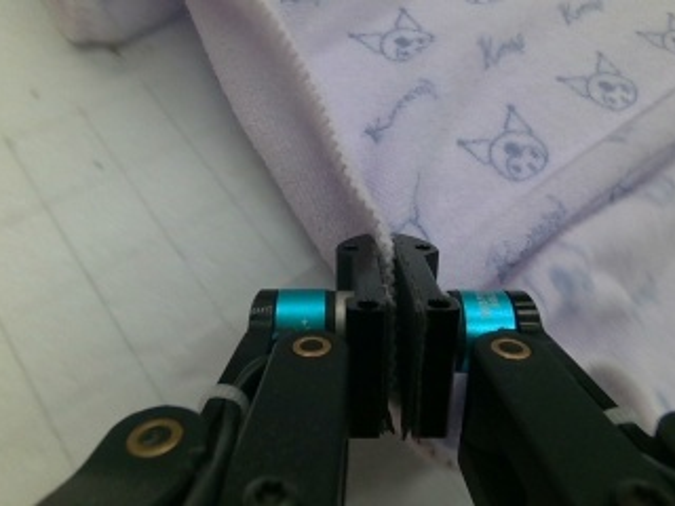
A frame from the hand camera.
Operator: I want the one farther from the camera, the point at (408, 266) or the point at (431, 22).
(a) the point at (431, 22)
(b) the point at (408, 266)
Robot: (a)
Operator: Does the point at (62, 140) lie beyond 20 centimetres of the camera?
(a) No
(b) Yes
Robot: (a)
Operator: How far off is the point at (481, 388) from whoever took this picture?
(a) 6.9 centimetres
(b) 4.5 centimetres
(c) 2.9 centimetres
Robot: (a)
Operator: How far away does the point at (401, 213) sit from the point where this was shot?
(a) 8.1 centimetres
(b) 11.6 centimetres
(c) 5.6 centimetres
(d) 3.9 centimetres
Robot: (b)
